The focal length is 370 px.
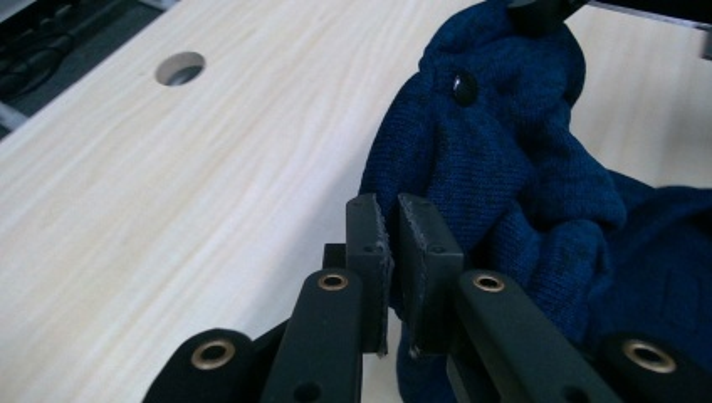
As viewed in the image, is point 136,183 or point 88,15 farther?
point 88,15

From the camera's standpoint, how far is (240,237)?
0.26 m

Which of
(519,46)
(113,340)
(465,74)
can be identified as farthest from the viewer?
(113,340)

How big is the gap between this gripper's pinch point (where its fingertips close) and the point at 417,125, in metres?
0.03

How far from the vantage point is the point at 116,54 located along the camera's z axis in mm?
384

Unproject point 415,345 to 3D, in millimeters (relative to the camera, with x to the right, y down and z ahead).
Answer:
(13, 31, 79)

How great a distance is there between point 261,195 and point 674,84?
352 mm

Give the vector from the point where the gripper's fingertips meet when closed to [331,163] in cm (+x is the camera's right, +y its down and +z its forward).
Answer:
(-2.9, -3.7, 17.3)

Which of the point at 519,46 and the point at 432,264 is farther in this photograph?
the point at 519,46

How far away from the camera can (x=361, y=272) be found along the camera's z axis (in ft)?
0.26

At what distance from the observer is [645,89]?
0.30 metres

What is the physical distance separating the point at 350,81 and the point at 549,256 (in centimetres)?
27.0

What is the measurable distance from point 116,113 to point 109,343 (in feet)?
0.70

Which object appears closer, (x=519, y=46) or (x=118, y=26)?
(x=519, y=46)

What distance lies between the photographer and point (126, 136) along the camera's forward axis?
320 mm

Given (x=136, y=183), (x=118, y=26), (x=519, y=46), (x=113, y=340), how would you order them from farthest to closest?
(x=118, y=26)
(x=136, y=183)
(x=113, y=340)
(x=519, y=46)

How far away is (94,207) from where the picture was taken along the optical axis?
28.4cm

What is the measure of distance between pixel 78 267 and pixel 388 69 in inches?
11.62

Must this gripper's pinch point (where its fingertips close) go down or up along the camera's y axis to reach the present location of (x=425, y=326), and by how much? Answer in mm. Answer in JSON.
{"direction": "down", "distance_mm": 19}

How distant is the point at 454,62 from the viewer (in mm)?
125

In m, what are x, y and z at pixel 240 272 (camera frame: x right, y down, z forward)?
(-0.078, 0.048, 0.246)

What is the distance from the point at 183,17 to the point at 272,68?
0.15 meters

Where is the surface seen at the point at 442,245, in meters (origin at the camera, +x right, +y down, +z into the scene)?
(0.018, 0.009, 0.076)

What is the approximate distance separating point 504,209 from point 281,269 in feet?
0.57

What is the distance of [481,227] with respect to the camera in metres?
0.10

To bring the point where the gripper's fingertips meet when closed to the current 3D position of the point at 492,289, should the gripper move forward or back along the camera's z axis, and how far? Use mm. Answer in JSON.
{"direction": "back", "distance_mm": 46}

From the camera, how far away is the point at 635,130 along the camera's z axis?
28.4cm
